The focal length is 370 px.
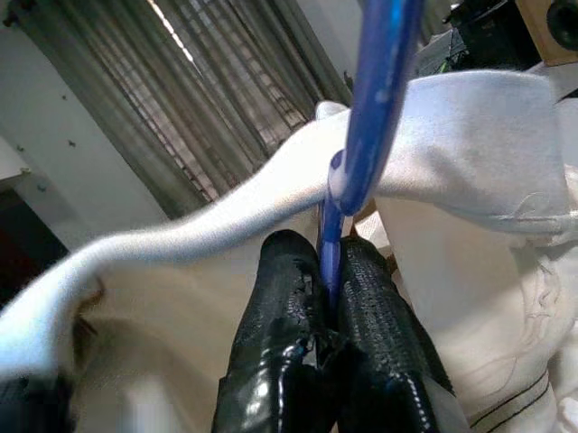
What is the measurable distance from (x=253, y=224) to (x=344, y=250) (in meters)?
0.02

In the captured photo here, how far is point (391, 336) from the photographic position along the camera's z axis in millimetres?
60

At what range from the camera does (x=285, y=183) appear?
9.0 centimetres

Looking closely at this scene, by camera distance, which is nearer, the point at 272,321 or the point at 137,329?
the point at 272,321

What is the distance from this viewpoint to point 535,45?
84.4cm

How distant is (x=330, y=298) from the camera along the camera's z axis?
75 mm

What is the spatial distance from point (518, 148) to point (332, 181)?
0.256ft

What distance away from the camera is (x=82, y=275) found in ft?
0.24

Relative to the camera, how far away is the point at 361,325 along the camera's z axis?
0.06 m

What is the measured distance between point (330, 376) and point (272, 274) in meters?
0.02

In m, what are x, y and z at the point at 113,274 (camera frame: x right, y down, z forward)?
(-0.039, 0.014, 0.080)

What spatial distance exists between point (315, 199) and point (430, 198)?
39 millimetres

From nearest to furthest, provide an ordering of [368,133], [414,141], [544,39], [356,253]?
[368,133]
[356,253]
[414,141]
[544,39]

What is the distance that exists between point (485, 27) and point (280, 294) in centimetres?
108.6

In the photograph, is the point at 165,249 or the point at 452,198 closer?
the point at 165,249

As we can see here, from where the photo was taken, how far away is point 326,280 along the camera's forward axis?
77mm

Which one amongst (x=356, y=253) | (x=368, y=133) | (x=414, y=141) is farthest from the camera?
(x=414, y=141)

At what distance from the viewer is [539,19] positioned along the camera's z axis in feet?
2.70

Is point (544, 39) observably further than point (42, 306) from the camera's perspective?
Yes

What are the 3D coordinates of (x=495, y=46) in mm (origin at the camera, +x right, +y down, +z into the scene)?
(517, -418, 910)

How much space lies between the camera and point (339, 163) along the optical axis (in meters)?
0.07

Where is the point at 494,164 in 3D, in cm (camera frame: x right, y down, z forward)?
(6.3, -1.5, 11.2)

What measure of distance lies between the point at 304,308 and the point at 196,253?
3.6cm
